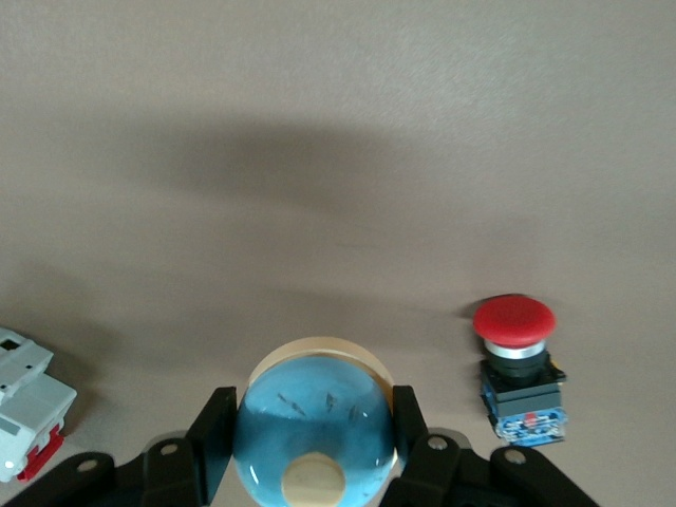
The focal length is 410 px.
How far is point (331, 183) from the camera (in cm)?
19.9
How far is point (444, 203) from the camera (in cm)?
20.0
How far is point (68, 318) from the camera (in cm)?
22.9
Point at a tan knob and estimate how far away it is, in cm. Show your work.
Pixel: (314, 482)
Edge pixels: (282, 479), (344, 479)
Size in pixels = 344 - 282 = 62 px
Real size ≈ 1.9 cm
Distance = focal length · real size / size in pixels = 410 · 1.9 / 62 = 12.6 cm
